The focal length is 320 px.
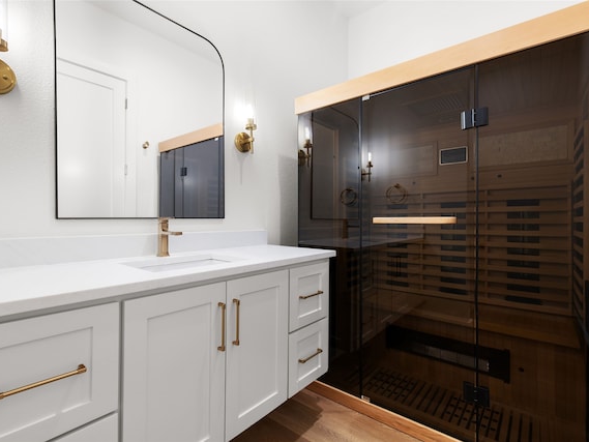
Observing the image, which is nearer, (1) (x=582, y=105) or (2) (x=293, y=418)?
(1) (x=582, y=105)

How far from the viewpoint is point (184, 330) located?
101cm

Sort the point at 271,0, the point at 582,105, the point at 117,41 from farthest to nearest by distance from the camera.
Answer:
the point at 271,0, the point at 117,41, the point at 582,105

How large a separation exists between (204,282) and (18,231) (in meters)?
0.69

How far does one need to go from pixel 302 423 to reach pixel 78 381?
1.22 metres

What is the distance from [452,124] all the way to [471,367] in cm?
107

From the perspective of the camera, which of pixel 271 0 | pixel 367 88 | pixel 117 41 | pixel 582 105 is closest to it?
pixel 582 105

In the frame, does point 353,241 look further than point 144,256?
Yes

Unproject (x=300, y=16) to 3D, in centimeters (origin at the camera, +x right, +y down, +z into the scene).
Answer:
(4, -149, 230)

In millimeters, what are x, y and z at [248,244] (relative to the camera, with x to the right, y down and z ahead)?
(-273, 142, 1878)

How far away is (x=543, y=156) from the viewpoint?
1198 millimetres

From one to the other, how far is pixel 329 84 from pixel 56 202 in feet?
6.83

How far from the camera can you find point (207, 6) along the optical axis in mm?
1705

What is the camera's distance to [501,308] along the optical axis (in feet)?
4.27

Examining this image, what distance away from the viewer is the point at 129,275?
3.12 ft

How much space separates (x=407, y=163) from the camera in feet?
5.06

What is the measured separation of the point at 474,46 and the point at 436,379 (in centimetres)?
149

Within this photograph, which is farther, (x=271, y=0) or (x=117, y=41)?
(x=271, y=0)

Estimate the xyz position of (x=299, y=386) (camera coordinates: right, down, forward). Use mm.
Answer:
(23, 787, 1502)

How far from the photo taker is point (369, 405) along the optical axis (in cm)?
169

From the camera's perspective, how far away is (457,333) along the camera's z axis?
1.43 m

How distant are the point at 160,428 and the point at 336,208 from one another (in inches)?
50.6

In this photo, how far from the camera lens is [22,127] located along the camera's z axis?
111 cm
